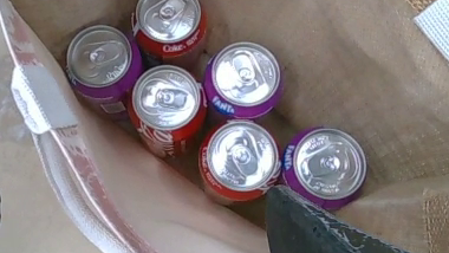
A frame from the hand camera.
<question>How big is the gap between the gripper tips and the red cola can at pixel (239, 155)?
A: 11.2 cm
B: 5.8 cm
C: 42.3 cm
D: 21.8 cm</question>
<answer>D</answer>
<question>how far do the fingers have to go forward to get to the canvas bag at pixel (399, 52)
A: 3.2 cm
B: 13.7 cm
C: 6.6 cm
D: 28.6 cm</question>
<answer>B</answer>
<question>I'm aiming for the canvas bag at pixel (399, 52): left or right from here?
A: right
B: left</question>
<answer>A</answer>
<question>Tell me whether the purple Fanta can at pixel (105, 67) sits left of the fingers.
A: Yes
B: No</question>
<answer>A</answer>
